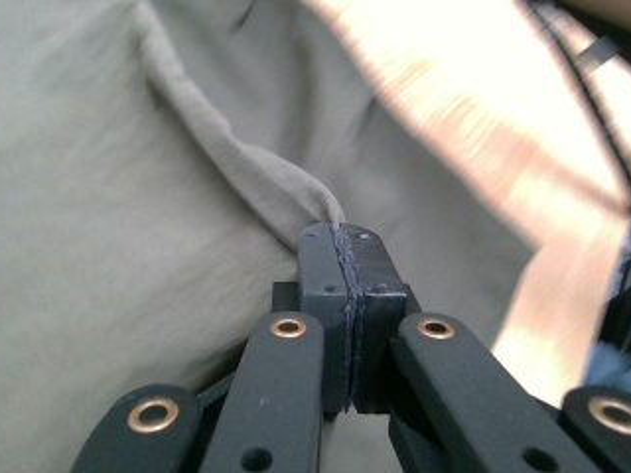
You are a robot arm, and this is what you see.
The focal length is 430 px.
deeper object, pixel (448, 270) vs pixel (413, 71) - Pixel (413, 71).
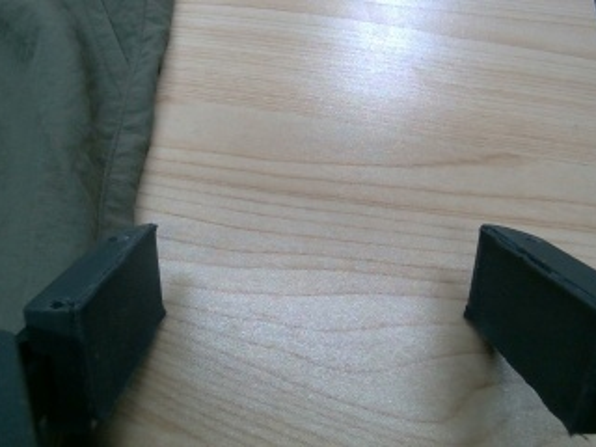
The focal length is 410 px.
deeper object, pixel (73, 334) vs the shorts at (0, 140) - The shorts at (0, 140).
